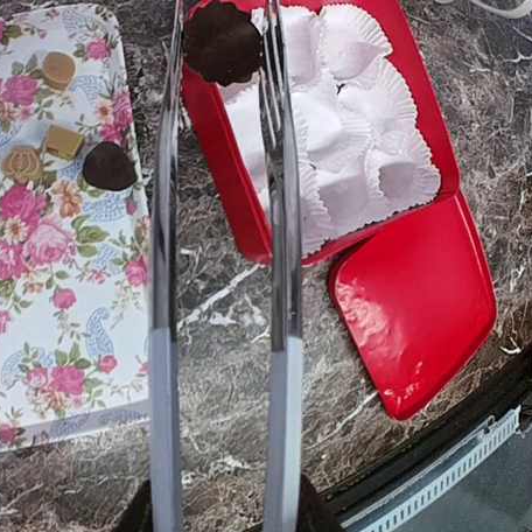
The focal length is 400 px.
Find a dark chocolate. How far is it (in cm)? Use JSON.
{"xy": [107, 169], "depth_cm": 23.7}
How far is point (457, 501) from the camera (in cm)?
41.7
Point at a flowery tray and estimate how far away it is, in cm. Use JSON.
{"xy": [43, 259], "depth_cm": 24.6}
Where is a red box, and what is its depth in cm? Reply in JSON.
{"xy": [201, 96], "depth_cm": 23.5}
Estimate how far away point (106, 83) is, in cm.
24.5
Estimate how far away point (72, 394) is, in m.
0.262
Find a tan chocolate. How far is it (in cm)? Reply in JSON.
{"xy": [58, 67], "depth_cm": 22.0}
